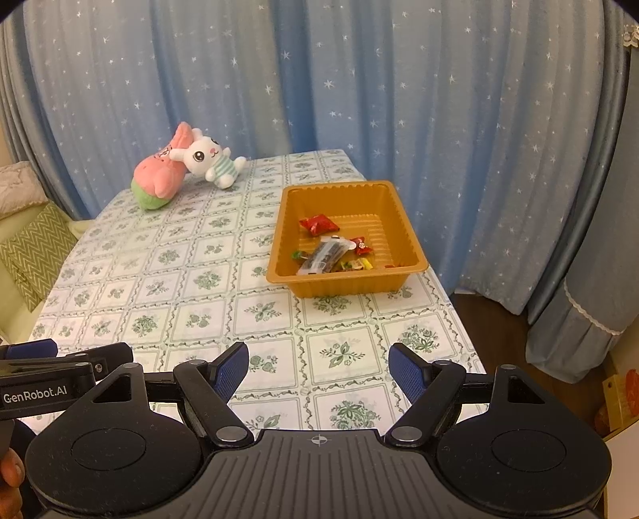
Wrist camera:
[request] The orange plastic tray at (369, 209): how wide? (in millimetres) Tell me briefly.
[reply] About 211 mm across.
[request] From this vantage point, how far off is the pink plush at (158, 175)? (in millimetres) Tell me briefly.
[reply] Estimated at 630 mm.
